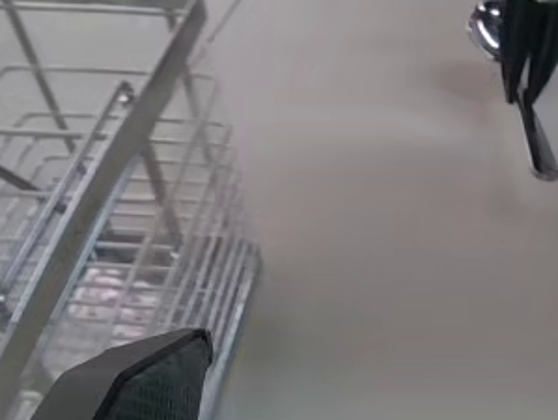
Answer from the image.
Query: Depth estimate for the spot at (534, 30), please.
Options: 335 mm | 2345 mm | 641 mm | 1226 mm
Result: 335 mm
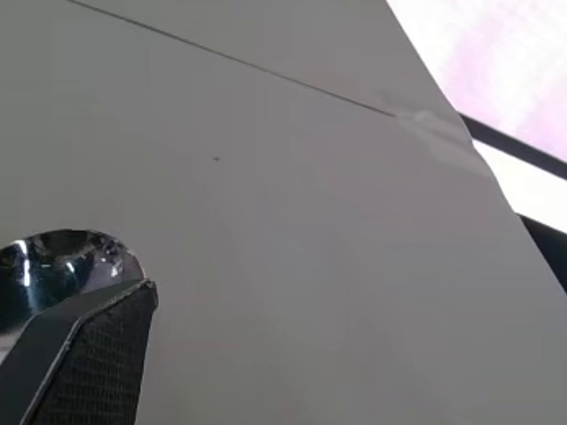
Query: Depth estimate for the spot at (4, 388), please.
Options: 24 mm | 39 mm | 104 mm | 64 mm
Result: 64 mm
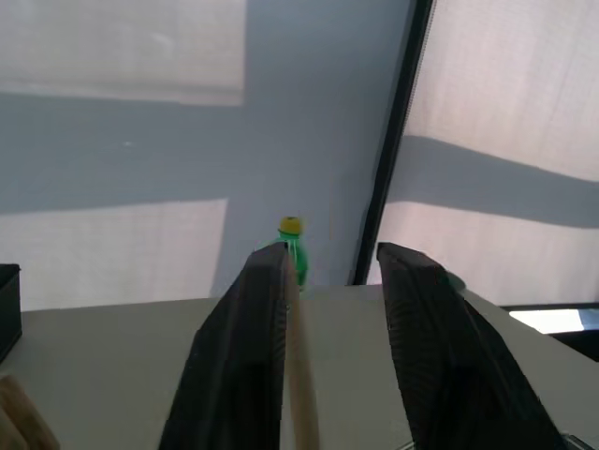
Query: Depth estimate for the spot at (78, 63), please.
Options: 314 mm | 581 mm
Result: 581 mm
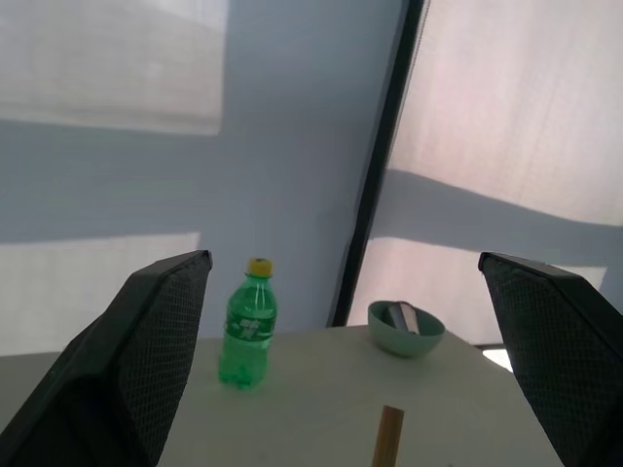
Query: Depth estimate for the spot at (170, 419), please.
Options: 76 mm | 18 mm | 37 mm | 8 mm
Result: 76 mm
